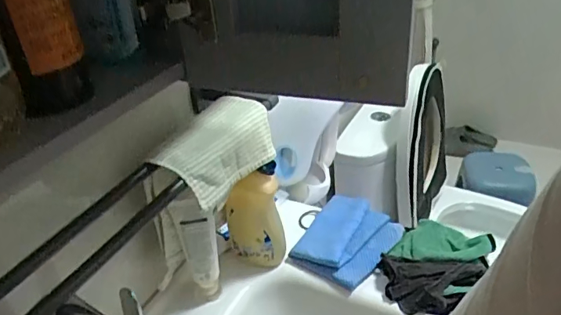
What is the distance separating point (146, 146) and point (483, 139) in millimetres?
1921

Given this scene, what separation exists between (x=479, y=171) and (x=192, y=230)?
1212mm

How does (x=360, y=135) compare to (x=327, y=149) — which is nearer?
(x=327, y=149)

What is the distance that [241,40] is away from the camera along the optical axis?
0.454 metres

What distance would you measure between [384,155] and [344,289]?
49.0 centimetres

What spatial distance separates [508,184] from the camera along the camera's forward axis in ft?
5.128

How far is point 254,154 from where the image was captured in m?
0.611

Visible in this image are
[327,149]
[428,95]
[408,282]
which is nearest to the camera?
[408,282]

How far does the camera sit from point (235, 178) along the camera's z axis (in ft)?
1.944

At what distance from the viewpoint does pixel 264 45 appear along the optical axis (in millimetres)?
475

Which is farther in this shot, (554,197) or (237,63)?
(237,63)

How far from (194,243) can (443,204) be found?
2.990 ft

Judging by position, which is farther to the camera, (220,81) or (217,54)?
(220,81)

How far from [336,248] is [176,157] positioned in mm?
312

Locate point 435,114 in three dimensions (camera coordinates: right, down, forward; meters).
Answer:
(0.375, -0.103, 1.187)

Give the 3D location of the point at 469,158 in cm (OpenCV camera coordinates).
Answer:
(62.5, 0.4, 161.8)

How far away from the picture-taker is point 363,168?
3.682 ft

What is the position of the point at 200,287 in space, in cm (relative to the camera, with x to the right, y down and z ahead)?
(-11.2, 18.1, 68.4)

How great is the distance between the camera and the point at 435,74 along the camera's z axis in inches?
43.94

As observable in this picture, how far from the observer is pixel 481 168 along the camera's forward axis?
160.1cm

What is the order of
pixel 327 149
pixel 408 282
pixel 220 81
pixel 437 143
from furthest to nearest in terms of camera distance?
pixel 437 143 > pixel 327 149 > pixel 408 282 > pixel 220 81

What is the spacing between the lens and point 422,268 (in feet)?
2.255

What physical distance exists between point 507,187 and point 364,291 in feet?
3.482
